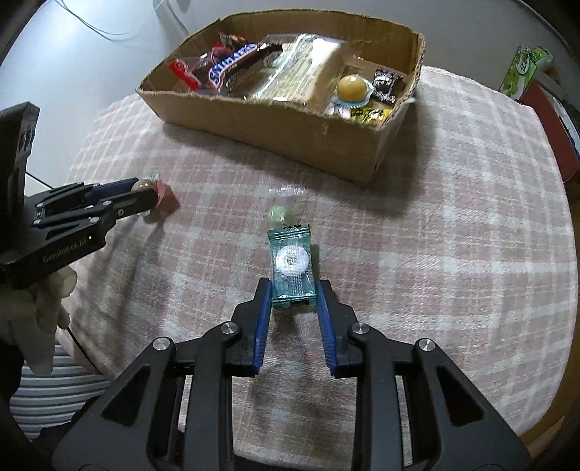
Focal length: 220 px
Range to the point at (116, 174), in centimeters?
Approximately 21.6 centimeters.

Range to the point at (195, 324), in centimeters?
Approximately 14.2 centimeters.

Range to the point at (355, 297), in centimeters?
Approximately 12.9 centimeters.

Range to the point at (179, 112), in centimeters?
Approximately 17.0 centimeters.

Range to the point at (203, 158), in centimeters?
Approximately 18.8 centimeters.

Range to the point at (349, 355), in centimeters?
Approximately 6.7 centimeters.

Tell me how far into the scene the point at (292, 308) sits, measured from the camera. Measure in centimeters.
Approximately 13.4 centimeters.

